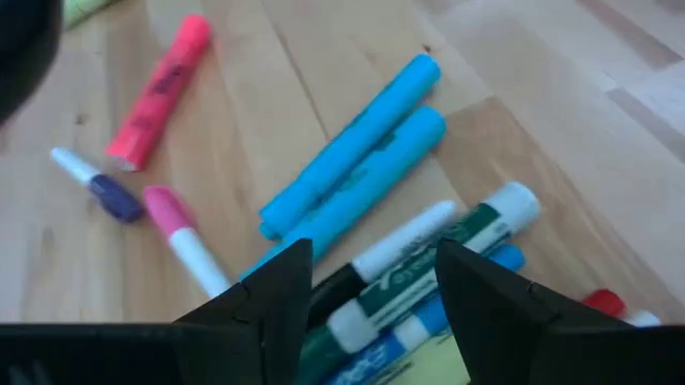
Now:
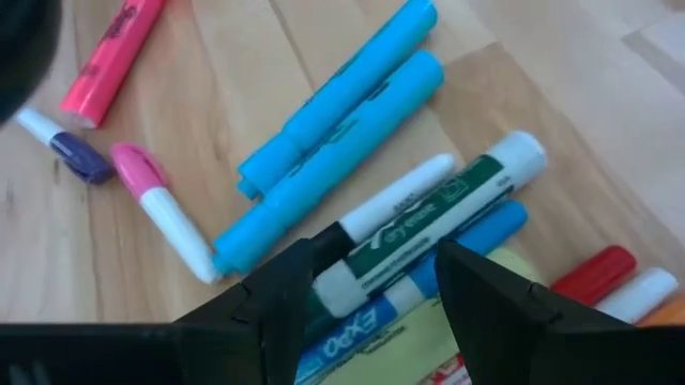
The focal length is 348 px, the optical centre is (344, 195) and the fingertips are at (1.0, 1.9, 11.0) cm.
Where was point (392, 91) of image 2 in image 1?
[399, 142]
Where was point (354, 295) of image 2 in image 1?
[366, 332]
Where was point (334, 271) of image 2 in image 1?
[347, 309]
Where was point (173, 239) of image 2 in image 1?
[199, 275]
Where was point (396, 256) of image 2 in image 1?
[404, 296]
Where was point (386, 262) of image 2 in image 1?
[395, 301]
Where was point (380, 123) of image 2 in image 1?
[389, 171]
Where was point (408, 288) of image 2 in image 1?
[414, 326]
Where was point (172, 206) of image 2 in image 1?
[198, 245]
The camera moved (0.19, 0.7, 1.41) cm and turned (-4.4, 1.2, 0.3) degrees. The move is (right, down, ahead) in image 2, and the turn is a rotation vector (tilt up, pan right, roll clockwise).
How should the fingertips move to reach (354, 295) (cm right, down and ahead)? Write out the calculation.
Same point in image 1: (366, 332)
Lens distortion: small
Without the rotation = (366, 332) rotated by (4.4, -1.2, -0.3) degrees = (359, 302)
Parallax in y = 302 - 295 = 7 px, too small to triangulate
Depth by eye ≈ 11.6 cm
Right of the camera = (x - centre x) · depth / focal length = (354 - 344) · 11.6 / 348 = 0.3 cm
Down from the camera = (y - centre y) · depth / focal length = (295 - 195) · 11.6 / 348 = 3.3 cm
From the fingertips = (right, down, depth) - fingertips = (0.3, 3.3, 11.6) - (1.0, 1.9, 11.0) = (-0.7, 1.4, 0.6) cm
Between the fingers? maybe
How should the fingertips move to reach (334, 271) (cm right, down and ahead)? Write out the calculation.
Same point in image 1: (347, 309)
Lens distortion: small
Without the rotation = (347, 309) rotated by (4.4, -1.2, -0.3) degrees = (340, 280)
Parallax in y = 280 - 271 = 9 px, too small to triangulate
Depth by eye ≈ 12.0 cm
Right of the camera = (x - centre x) · depth / focal length = (334 - 344) · 12.0 / 348 = -0.3 cm
Down from the camera = (y - centre y) · depth / focal length = (271 - 195) · 12.0 / 348 = 2.6 cm
From the fingertips = (right, down, depth) - fingertips = (-0.3, 2.6, 12.0) - (1.0, 1.9, 11.0) = (-1.3, 0.7, 1.0) cm
Between the fingers? maybe
